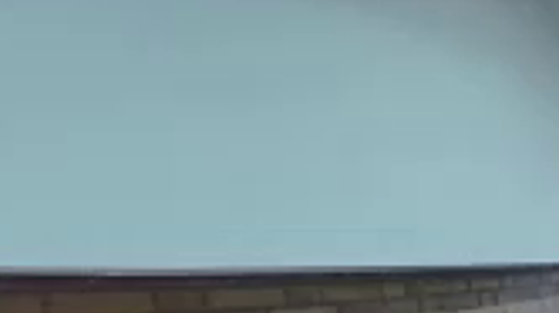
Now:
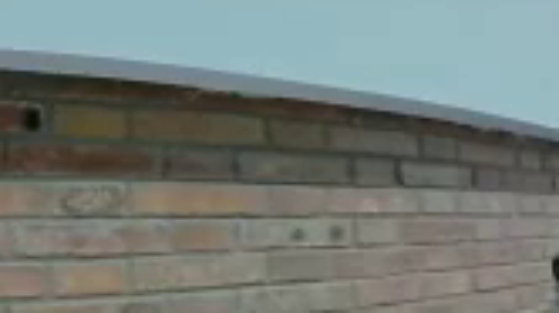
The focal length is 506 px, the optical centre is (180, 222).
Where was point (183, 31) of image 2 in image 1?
[77, 242]
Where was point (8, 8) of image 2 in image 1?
out of view
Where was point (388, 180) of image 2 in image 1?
out of view
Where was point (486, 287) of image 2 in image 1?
out of view
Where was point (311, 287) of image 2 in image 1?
out of view
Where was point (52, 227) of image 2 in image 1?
out of view
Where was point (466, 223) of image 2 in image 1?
out of view
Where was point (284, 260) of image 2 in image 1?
out of view
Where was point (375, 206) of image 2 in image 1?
out of view
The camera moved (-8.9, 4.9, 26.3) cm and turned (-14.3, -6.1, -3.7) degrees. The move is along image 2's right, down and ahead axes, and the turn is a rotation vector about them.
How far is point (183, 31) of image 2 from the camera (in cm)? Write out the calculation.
In image 1: (77, 242)
Lens distortion: too large to triangulate
Estimated depth ≈ 64.3 cm
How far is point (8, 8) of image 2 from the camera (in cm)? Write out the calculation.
In image 1: out of view, so can't triangulate
Estimated depth ≈ 55.8 cm
